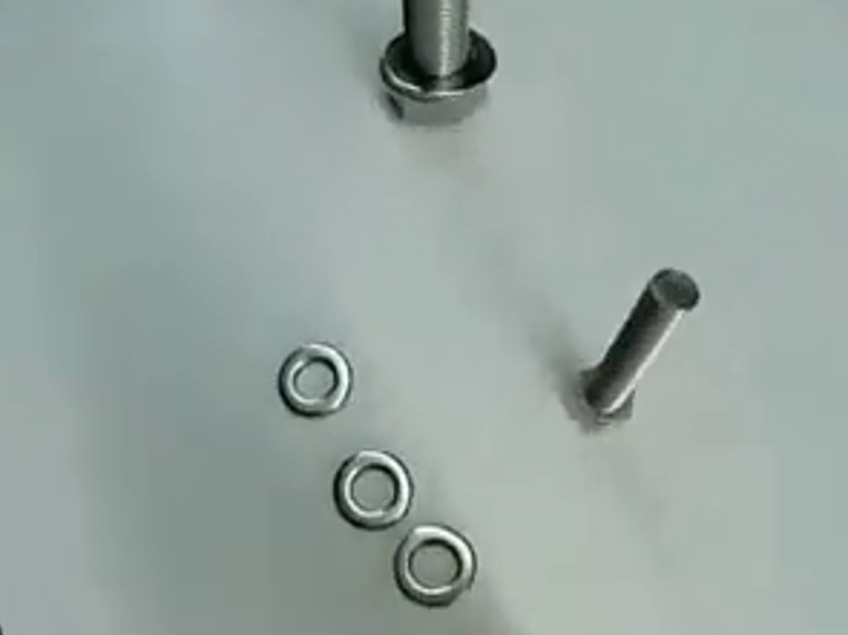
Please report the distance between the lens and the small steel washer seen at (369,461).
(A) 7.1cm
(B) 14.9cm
B
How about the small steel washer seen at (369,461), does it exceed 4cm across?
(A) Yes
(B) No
B
